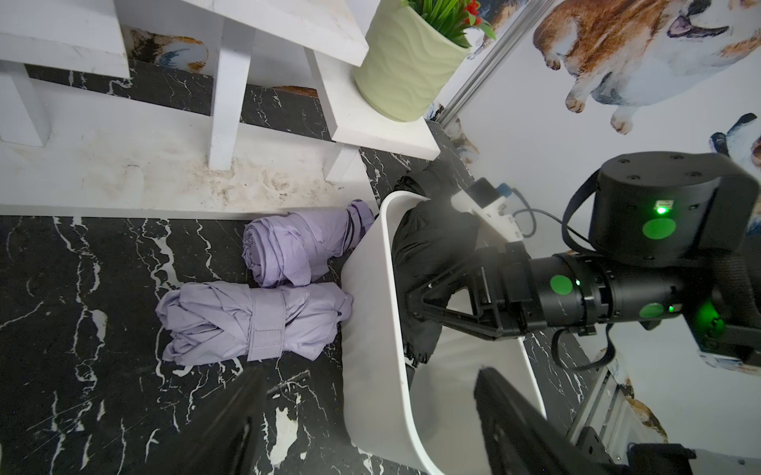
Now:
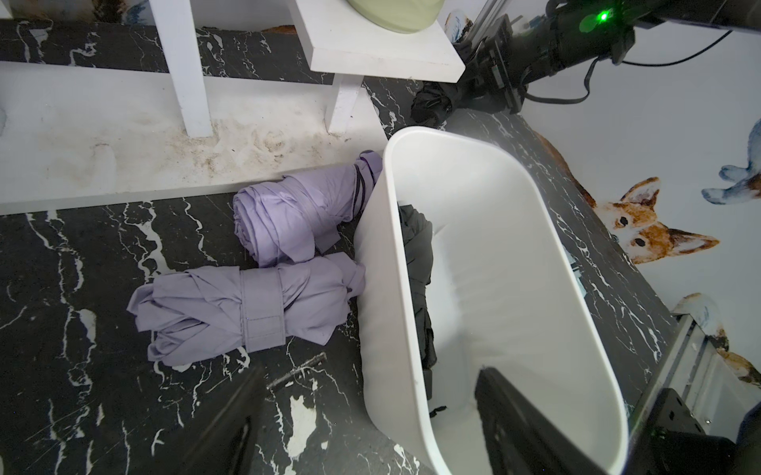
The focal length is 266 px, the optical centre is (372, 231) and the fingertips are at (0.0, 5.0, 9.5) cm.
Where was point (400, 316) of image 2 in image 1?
[388, 332]
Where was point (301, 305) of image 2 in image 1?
[299, 323]
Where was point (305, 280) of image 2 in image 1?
[305, 301]
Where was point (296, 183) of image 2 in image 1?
[301, 219]
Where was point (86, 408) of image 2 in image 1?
[88, 403]
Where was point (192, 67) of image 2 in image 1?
[233, 119]
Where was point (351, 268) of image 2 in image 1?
[342, 296]
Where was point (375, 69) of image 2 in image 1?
[377, 145]
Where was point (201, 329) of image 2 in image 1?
[216, 334]
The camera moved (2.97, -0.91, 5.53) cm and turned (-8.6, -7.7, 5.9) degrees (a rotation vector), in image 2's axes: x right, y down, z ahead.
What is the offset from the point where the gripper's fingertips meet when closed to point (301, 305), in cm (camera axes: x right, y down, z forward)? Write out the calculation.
In image 1: (299, 323)
Lens distortion: small
With the camera's turn undone = (299, 323) rotated by (8.6, 7.7, -5.9) degrees = (346, 283)
Shift in x = 346 - 301 = 45 px
Pixels from centre = 346 - 372 = -26 px
Depth = (focal length * move right - pixels from centre * move ahead) / shift = (266 * 2.97 - (-26) * 5.53) / 45 = (790.02 - (-143.78)) / 45 = 933.8 / 45 = 20.8 cm
Right of the camera: about -5.5 cm
Down from the camera: about 5.4 cm
From the fingertips = (right, down, depth) - fingertips = (-5.5, 5.4, 20.8) - (0.0, 5.0, 9.5) = (-5.5, 0.4, 11.3) cm
Between the fingers? no
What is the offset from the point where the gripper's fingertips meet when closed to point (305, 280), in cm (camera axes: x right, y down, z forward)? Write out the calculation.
In image 1: (305, 301)
Lens distortion: small
With the camera's turn undone = (305, 301) rotated by (8.6, 7.7, -5.9) degrees = (348, 263)
Shift in x = 348 - 305 = 43 px
Pixels from centre = 348 - 372 = -24 px
Depth = (focal length * move right - pixels from centre * move ahead) / shift = (266 * 2.97 - (-24) * 5.53) / 43 = (790.02 - (-132.72)) / 43 = 922.74 / 43 = 21.5 cm
Right of the camera: about -5.4 cm
Down from the camera: about 3.7 cm
From the fingertips = (right, down, depth) - fingertips = (-5.4, 3.7, 21.5) - (0.0, 5.0, 9.5) = (-5.4, -1.3, 12.0) cm
Between the fingers? no
